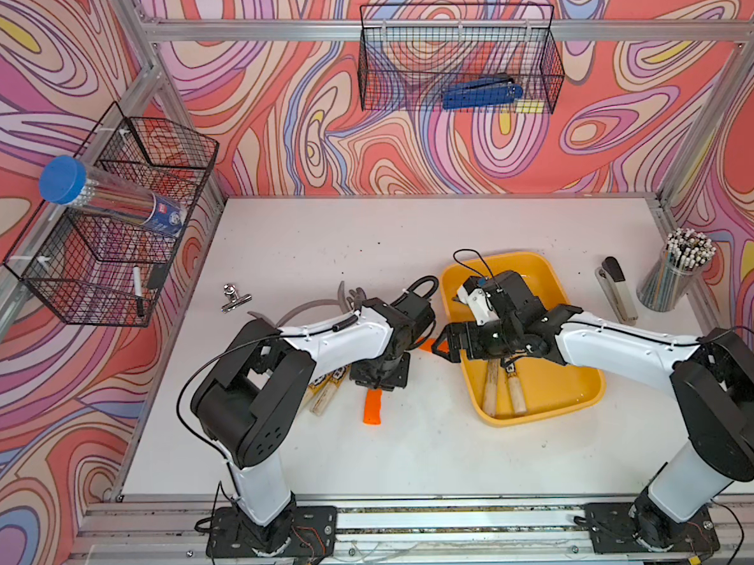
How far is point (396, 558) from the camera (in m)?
0.73
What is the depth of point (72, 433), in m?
0.75
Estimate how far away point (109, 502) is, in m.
0.82
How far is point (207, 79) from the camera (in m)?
1.00
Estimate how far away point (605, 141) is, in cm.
115.3
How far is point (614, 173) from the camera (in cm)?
123.4
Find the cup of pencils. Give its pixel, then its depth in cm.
(686, 251), 88.3 cm
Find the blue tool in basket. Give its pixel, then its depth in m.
(505, 88), 0.881 m
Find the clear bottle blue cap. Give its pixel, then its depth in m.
(65, 181), 0.634 m
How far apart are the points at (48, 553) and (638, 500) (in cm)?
87.0
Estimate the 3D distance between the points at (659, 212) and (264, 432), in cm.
112.3
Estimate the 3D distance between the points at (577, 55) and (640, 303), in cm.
55.1
